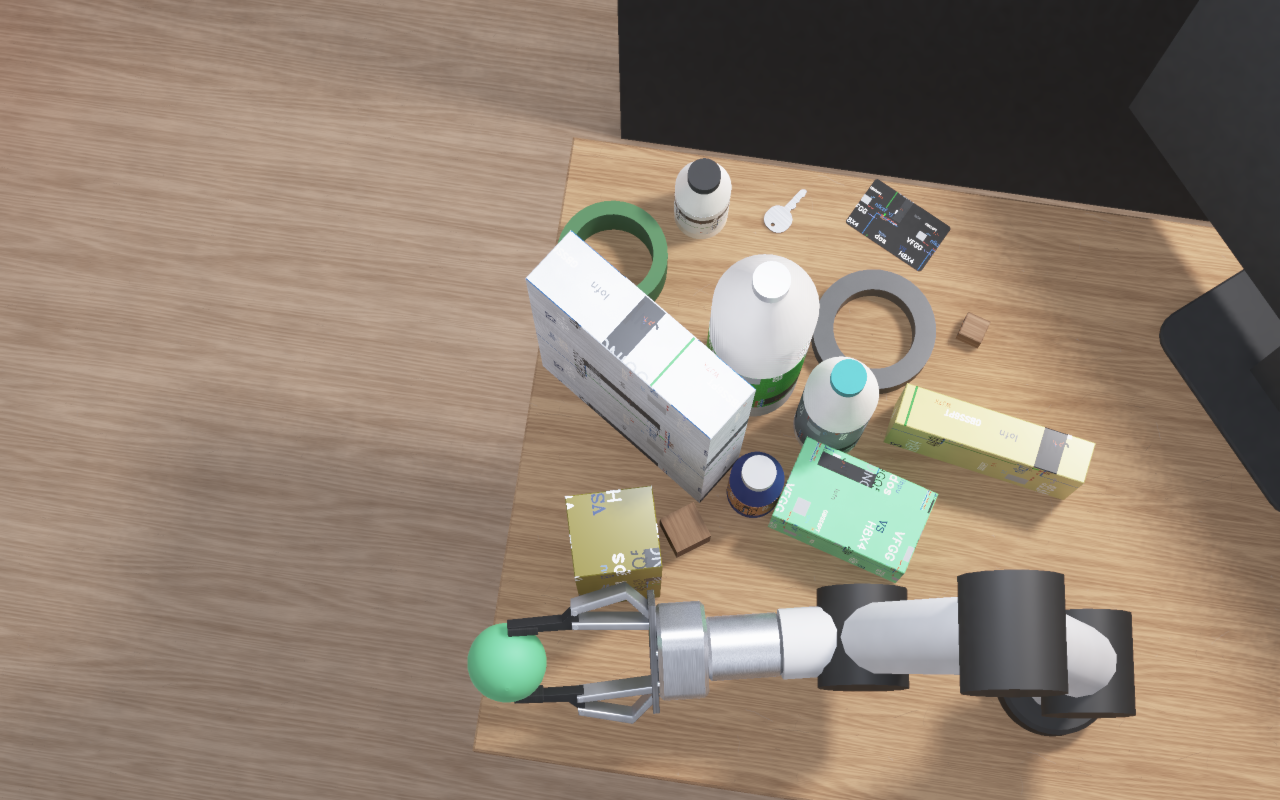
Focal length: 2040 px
How far back from the lens is the bottle at (836, 403) (metres)? Round it. Use a full sentence.
Answer: From the lens, the bottle at (836, 403) is about 1.7 meters away.
Compare the depth of the ball at (506, 664) and the spot at (285, 232). Which is farther? Use a full sentence.
Answer: Ranking the ball at (506, 664) and the spot at (285, 232) by depth, the farther comes out as the spot at (285, 232).
Give the depth of the box at (853, 510) relative to the camera. I need it in metres. Round it. Tell me briefly.
Answer: The box at (853, 510) sits 1.8 meters from the camera.
which one is more distant the spot at (642, 444) or the spot at (516, 455)
Use a full sentence.
Answer: Of the spot at (642, 444) and the spot at (516, 455), the one with the larger depth is the spot at (516, 455).
Any idea how far the ball at (506, 664) is from the bottle at (836, 403) (metres)? Round it. Use a full sentence.
Answer: The vector from the ball at (506, 664) to the bottle at (836, 403) has a length of 0.4 meters.
does the spot at (899, 525) exceed 0.9 meters in distance from the camera
(Y/N)
Answer: Y
In this picture, how far from the camera is the spot at (396, 571) (metres)? Round it. Tell me briefly.
Answer: The spot at (396, 571) sits 2.8 meters from the camera.
